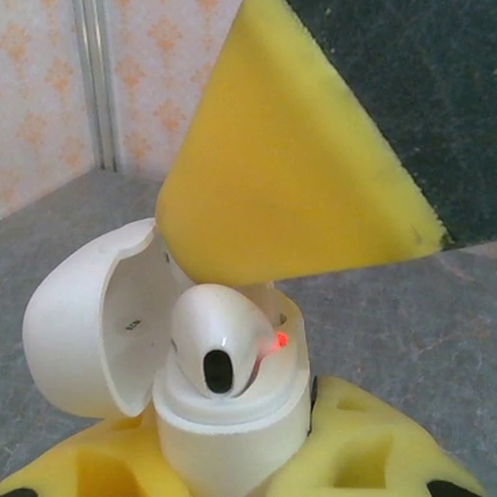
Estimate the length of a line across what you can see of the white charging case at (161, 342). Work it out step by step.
Physical size ≈ 3.8 cm
Edge pixels: (67, 258), (289, 457)
Size in pixels = √((289 - 67)² + (457 - 258)²) = 298 px
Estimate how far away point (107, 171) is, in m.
0.888
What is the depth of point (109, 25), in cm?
82.6
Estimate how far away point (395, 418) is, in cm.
7.4
